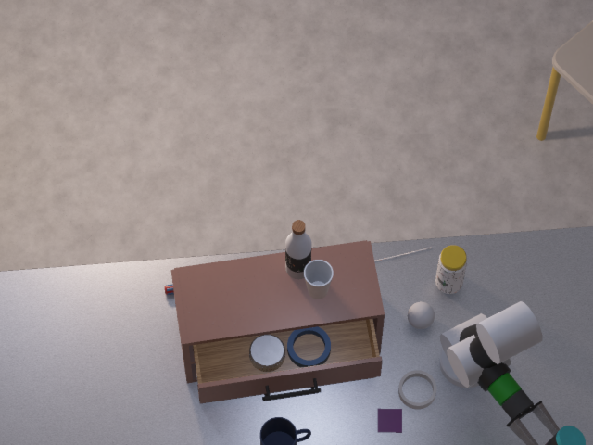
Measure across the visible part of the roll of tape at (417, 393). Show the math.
Real size ≈ 9.7 cm
Endpoints: (417, 370), (417, 408)
Size in the image = 408 − 370 = 38 px
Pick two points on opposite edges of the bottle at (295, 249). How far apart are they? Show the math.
Real size ≈ 5.7 cm
Endpoints: (285, 249), (310, 249)
Size in the image = 310 − 285 = 25 px
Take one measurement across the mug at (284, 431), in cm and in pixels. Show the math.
Real size ≈ 12.0 cm
Endpoints: (260, 431), (309, 431)
Size in the image = 309 − 260 = 49 px
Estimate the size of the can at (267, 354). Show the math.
Real size ≈ 9.0 cm
Endpoints: (267, 334), (267, 371)
Size in the image = 371 − 334 = 37 px
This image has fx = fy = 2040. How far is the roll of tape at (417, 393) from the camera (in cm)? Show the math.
Depth = focal length × real size ÷ size in the image = 2040 × 9.7 ÷ 38 = 520.7 cm
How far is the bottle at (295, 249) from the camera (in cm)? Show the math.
Depth = focal length × real size ÷ size in the image = 2040 × 5.7 ÷ 25 = 465.1 cm
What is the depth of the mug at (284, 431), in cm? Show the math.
Depth = focal length × real size ÷ size in the image = 2040 × 12.0 ÷ 49 = 499.6 cm
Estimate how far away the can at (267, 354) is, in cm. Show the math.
Depth = focal length × real size ÷ size in the image = 2040 × 9.0 ÷ 37 = 496.2 cm
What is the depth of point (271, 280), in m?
4.781
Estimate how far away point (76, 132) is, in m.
6.100
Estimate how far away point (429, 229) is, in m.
5.966
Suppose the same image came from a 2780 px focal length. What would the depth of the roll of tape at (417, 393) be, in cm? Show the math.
Depth = focal length × real size ÷ size in the image = 2780 × 9.7 ÷ 38 = 709.6 cm
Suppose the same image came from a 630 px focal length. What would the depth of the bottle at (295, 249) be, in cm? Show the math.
Depth = focal length × real size ÷ size in the image = 630 × 5.7 ÷ 25 = 143.6 cm
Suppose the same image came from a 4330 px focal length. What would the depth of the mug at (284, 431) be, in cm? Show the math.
Depth = focal length × real size ÷ size in the image = 4330 × 12.0 ÷ 49 = 1060.4 cm
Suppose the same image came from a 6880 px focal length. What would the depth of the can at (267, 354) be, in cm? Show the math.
Depth = focal length × real size ÷ size in the image = 6880 × 9.0 ÷ 37 = 1673.5 cm
